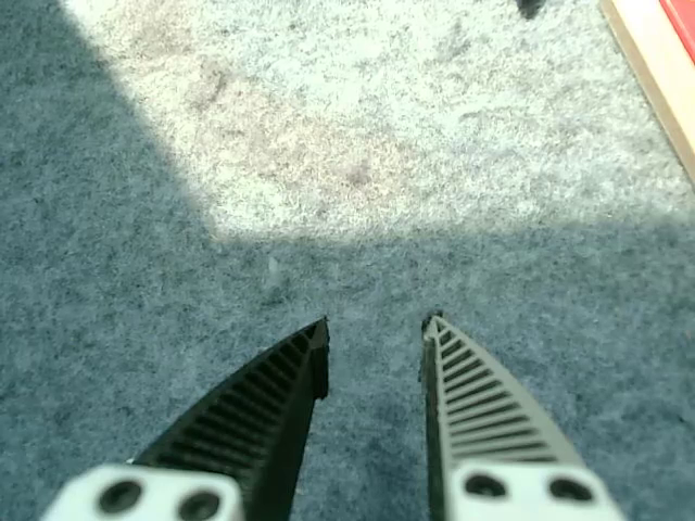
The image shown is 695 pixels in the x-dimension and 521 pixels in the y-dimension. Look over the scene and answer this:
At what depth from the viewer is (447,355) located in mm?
113

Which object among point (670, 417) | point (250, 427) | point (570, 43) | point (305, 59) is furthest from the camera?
point (305, 59)

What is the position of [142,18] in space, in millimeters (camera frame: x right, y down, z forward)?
(-81, -96, 195)

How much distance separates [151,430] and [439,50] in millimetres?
156

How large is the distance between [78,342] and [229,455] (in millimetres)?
116

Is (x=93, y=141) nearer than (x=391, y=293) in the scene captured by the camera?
No

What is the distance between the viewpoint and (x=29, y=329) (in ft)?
0.592

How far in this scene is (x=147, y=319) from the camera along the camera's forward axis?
0.552 ft

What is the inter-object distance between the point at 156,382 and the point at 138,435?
0.018 m

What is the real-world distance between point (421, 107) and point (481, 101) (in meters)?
0.019

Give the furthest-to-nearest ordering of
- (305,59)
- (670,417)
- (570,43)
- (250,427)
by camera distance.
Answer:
1. (305,59)
2. (570,43)
3. (670,417)
4. (250,427)

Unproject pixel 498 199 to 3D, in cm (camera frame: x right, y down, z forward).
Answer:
(4.6, -1.9, 14.8)

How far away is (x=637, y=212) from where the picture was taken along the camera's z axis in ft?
0.454

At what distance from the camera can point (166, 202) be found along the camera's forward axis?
0.576 ft

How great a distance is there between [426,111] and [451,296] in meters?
0.061

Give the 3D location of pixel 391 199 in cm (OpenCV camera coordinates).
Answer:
(1.4, -2.0, 15.6)

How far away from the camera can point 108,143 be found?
0.188 m

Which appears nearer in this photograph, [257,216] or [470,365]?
[470,365]

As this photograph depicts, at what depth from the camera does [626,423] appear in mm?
129

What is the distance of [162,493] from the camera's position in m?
0.071

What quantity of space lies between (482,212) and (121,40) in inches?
6.19

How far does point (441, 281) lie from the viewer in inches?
5.81

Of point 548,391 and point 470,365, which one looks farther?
point 548,391
